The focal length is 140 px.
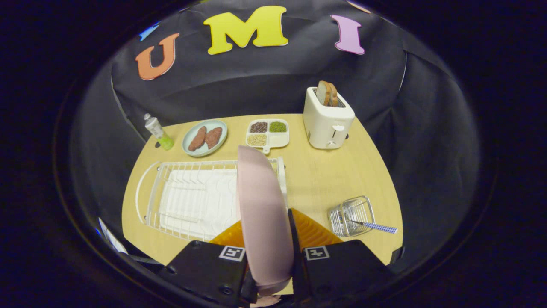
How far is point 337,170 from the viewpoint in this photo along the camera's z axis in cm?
42.5

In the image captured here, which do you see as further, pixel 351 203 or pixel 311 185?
pixel 311 185

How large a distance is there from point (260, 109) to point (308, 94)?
0.312 metres

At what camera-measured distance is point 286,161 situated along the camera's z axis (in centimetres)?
45.2

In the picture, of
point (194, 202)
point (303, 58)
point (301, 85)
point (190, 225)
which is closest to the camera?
point (190, 225)

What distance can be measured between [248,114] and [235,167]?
0.411 metres

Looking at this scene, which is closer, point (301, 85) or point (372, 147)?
point (372, 147)

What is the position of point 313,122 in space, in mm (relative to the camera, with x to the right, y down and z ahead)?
(116, -125, 415)

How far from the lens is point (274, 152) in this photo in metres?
0.480

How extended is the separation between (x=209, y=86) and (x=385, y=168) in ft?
2.908

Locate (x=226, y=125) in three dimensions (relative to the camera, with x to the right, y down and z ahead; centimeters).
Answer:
(-21.8, -15.6, 54.6)

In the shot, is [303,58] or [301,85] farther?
[301,85]

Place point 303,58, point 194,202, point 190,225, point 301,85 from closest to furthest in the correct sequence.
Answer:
point 190,225 → point 194,202 → point 303,58 → point 301,85

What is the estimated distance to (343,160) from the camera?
17.80 inches

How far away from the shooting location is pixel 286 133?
1.733 feet

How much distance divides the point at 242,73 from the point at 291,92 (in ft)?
0.836

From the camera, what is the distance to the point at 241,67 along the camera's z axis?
18.20 inches

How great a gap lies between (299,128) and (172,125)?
74.1 cm

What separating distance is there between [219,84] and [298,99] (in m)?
0.408

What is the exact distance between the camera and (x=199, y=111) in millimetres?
636

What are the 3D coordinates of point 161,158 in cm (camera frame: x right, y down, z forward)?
(-53.9, 0.3, 46.7)

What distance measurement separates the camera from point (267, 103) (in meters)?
0.650

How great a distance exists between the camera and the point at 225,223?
1.012 ft
